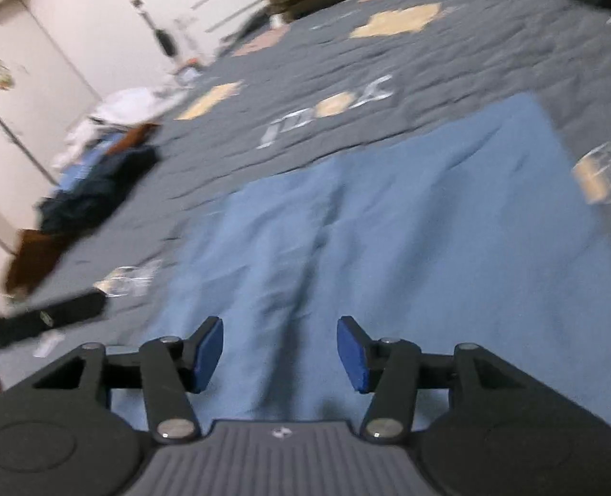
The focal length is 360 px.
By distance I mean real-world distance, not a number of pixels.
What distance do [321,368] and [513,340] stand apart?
0.110 metres

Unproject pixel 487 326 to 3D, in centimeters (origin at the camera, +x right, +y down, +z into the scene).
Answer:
(9.8, 4.2, 17.1)

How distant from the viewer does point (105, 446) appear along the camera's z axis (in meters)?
0.047

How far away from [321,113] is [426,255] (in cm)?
32.0

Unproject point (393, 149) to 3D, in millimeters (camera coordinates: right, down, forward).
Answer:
(88, -97, 337)

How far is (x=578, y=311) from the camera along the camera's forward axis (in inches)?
5.69

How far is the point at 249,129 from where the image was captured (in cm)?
56.7

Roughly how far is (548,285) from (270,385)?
169mm

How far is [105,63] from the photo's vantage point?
1.914 metres

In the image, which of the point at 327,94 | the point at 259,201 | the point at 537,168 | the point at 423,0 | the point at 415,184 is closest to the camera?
the point at 537,168

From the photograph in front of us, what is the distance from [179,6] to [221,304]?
197.6 centimetres

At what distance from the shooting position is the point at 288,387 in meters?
0.194

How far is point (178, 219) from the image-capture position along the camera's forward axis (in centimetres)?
46.7

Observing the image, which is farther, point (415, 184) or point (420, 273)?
point (415, 184)

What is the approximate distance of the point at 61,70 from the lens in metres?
1.844

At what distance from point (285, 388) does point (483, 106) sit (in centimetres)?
32.0

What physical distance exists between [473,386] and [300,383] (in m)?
0.141

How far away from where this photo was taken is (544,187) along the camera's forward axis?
203 millimetres

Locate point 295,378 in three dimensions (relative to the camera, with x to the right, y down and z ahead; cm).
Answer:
(-0.5, 7.6, 19.9)

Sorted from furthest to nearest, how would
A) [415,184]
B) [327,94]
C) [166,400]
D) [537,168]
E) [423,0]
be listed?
[423,0]
[327,94]
[415,184]
[537,168]
[166,400]

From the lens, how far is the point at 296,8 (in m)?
1.165

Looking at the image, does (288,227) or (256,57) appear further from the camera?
(256,57)
